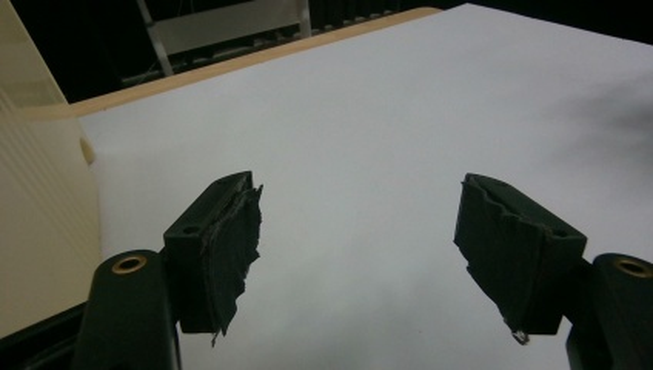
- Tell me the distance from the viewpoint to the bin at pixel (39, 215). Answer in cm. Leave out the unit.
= 16.2
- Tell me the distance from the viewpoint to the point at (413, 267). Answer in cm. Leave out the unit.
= 20.3
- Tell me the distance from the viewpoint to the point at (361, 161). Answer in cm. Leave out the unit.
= 28.3
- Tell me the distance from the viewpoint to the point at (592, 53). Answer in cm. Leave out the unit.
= 40.8
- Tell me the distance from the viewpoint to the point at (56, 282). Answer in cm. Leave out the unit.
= 15.7
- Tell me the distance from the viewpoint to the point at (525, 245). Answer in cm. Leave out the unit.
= 7.2
